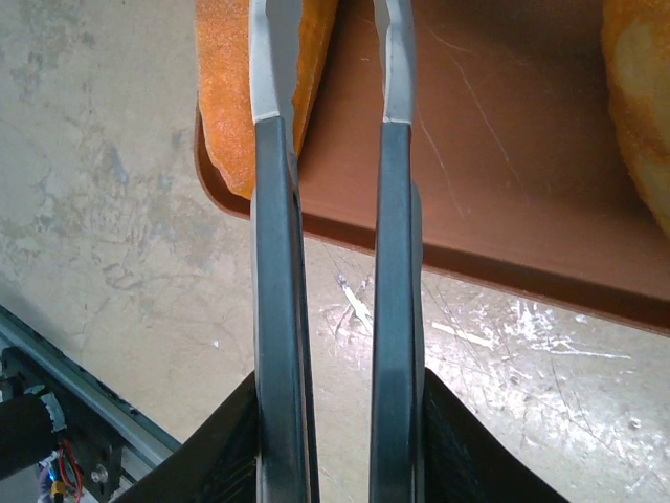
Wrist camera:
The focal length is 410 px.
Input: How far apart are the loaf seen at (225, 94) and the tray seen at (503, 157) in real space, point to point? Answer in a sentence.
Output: As the crow flies, the loaf seen at (225, 94) to the tray seen at (503, 157) is 0.113 metres.
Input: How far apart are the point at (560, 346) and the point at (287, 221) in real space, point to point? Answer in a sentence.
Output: As the crow flies, the point at (560, 346) to the point at (287, 221) is 0.131 metres.
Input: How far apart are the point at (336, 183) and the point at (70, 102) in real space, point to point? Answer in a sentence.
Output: As the crow flies, the point at (336, 183) to the point at (70, 102) is 0.256 metres.
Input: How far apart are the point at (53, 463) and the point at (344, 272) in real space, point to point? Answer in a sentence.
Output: As the crow flies, the point at (53, 463) to the point at (344, 272) is 0.372 metres.
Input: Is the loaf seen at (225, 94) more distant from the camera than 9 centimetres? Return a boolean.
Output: true
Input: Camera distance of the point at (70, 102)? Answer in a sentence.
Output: The range from the camera to the point at (70, 102) is 0.320 metres.
